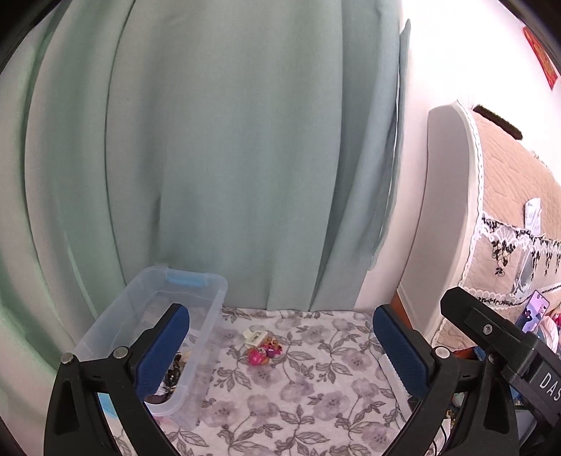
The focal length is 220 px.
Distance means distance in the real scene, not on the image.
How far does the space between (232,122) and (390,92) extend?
28.4 cm

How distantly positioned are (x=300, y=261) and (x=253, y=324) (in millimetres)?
207

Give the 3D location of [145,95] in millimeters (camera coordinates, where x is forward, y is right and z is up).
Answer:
(313, -257, 262)

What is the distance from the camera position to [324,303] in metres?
0.54

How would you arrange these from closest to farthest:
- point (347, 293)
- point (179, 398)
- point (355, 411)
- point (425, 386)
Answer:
point (425, 386)
point (179, 398)
point (355, 411)
point (347, 293)

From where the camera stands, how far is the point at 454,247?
0.30 meters

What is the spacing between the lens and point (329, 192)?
385 millimetres

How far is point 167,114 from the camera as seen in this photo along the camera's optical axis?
0.33 meters

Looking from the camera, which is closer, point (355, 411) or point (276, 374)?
point (355, 411)

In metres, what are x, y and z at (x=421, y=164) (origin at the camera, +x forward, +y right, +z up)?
(0.412, 0.316, 0.147)

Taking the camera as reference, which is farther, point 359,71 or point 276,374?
point 276,374

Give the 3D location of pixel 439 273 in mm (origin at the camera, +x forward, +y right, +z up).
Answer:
(332, 301, -80)

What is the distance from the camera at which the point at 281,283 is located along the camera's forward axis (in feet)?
1.59

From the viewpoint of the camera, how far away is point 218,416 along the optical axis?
275 mm

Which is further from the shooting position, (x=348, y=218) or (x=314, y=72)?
(x=348, y=218)

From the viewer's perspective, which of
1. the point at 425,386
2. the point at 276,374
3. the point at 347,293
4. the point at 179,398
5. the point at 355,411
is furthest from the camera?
the point at 347,293

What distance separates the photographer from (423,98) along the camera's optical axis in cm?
35.1

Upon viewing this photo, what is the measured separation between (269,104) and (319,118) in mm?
90

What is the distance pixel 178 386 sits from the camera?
7.76 inches

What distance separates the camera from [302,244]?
432 millimetres

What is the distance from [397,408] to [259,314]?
405mm

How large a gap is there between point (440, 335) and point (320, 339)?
280 millimetres

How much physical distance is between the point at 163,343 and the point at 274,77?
15.81 inches
